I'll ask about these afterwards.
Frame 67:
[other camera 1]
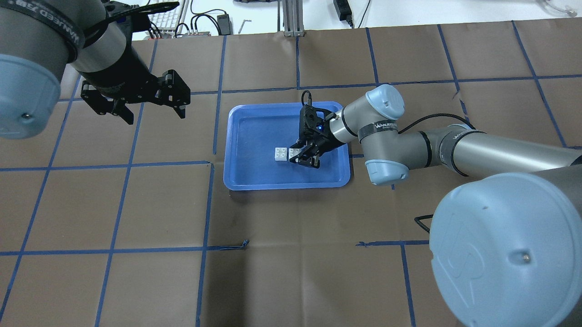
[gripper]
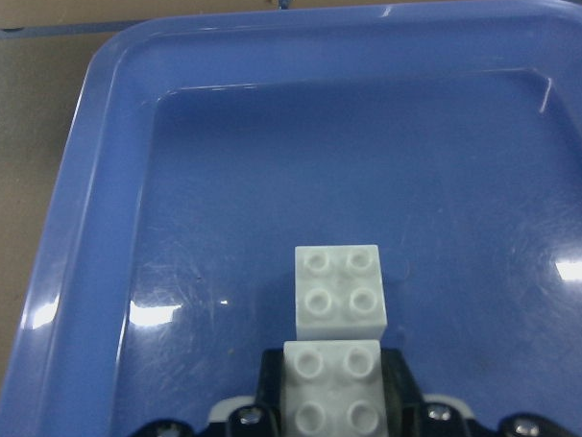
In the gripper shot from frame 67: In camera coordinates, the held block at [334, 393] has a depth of 13.8 cm.
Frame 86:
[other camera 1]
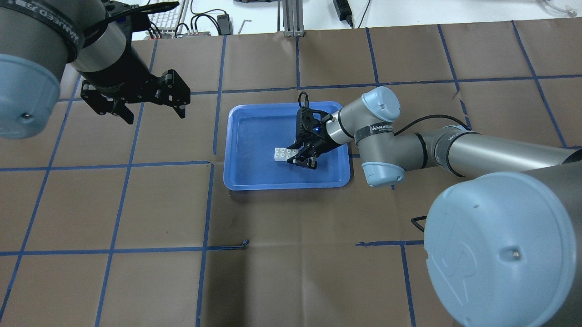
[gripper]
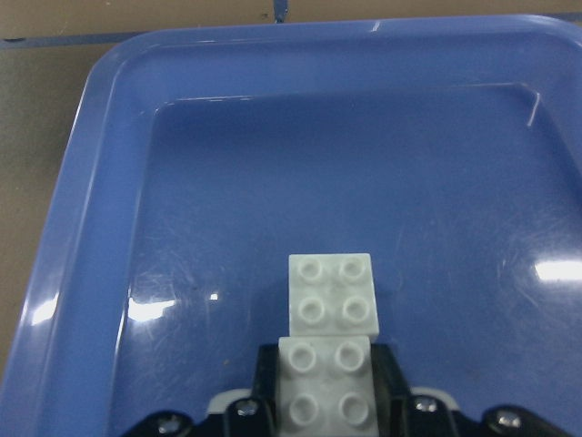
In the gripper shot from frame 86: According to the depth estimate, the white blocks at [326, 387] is 13.8 cm from the camera.
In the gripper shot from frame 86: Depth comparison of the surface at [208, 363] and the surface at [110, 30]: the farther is the surface at [110, 30].
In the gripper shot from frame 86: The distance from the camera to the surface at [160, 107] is 23.8 cm.
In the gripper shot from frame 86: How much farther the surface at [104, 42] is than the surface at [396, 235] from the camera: 8.0 cm.
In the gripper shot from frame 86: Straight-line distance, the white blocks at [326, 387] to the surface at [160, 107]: 17.6 cm.
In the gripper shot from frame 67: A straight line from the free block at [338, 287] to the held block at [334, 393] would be 3.8 cm long.
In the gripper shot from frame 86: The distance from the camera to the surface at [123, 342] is 16.9 cm.
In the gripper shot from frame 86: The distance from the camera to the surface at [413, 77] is 24.1 cm.
